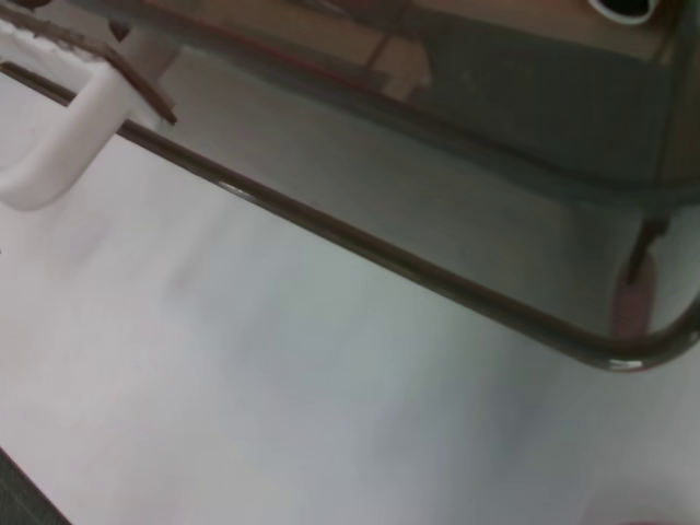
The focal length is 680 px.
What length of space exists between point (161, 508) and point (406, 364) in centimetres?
15.5

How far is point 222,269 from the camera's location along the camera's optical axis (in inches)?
15.94

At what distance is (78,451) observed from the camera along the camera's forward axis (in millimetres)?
401

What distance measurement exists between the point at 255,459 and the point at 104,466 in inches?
3.73

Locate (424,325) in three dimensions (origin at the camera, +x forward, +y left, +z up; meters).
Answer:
(0.352, -0.048, -0.036)

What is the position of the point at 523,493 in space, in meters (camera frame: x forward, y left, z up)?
(0.321, -0.089, -0.112)

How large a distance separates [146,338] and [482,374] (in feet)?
0.655

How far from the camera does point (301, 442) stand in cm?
35.7

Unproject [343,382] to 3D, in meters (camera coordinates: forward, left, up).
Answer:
(0.358, -0.006, -0.067)

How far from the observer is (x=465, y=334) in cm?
34.5

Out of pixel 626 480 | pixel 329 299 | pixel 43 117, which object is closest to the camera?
pixel 626 480

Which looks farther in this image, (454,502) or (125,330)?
(125,330)

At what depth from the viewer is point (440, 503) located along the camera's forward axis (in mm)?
330

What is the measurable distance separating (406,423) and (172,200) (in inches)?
8.09

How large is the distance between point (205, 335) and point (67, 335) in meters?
0.101

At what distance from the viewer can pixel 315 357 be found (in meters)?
0.367

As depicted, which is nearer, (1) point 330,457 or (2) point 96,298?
(1) point 330,457

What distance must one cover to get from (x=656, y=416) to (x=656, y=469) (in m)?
0.024

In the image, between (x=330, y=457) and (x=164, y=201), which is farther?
(x=164, y=201)

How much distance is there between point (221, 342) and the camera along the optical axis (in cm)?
38.9

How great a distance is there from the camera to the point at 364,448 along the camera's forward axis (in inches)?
13.64

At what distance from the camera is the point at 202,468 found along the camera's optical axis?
1.214 feet

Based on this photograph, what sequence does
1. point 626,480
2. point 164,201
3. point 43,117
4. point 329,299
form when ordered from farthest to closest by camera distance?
point 43,117 → point 164,201 → point 329,299 → point 626,480
